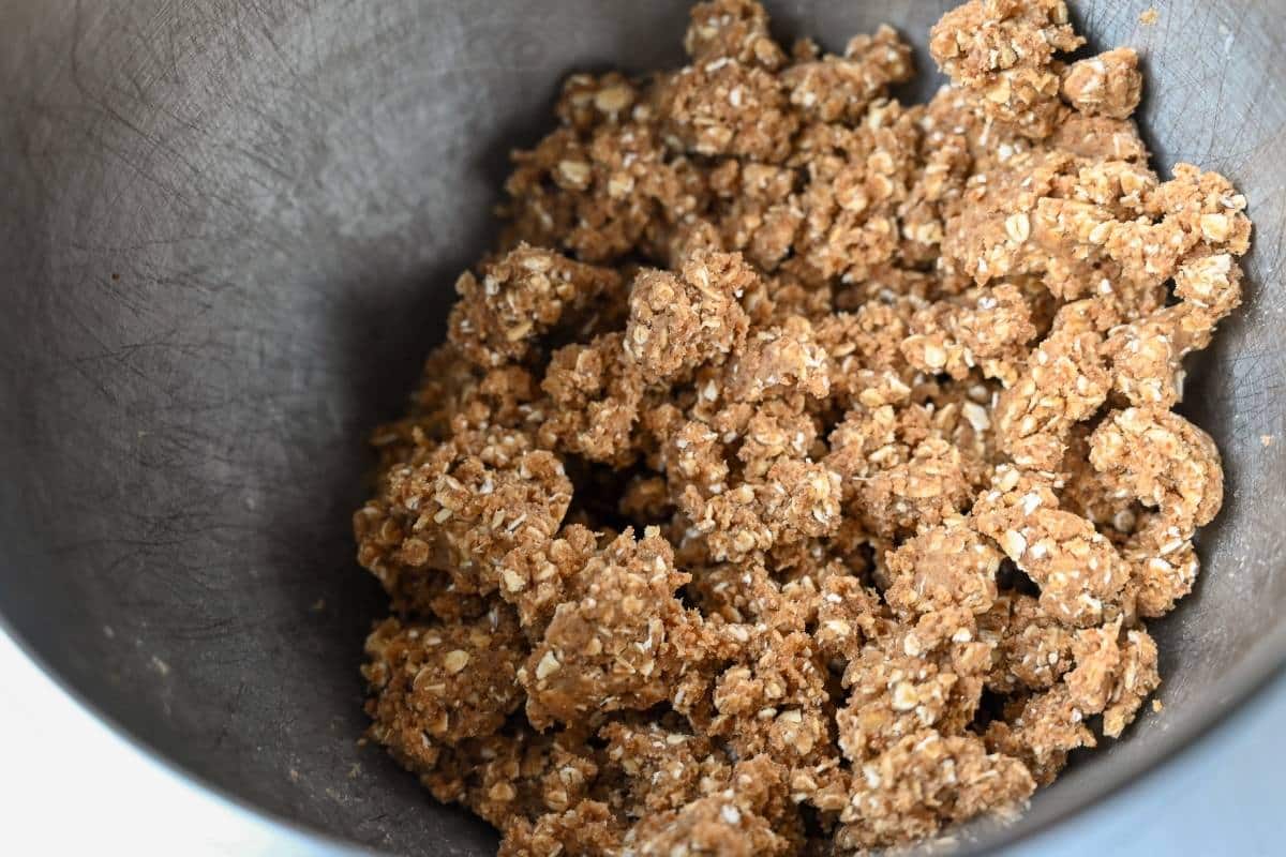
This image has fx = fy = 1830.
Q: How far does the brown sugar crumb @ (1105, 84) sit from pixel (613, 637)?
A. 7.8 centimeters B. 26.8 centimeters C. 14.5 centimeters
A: C
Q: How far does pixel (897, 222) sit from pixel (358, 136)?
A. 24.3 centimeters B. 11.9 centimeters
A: B
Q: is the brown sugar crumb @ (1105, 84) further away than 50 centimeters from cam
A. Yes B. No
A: B
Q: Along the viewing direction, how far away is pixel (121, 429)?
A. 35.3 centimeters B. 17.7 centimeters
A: A
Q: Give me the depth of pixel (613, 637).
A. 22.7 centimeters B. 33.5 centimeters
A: B
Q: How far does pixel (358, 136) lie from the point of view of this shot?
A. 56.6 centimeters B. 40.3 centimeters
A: B
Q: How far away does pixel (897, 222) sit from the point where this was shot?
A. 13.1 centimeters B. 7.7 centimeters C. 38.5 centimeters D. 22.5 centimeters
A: C
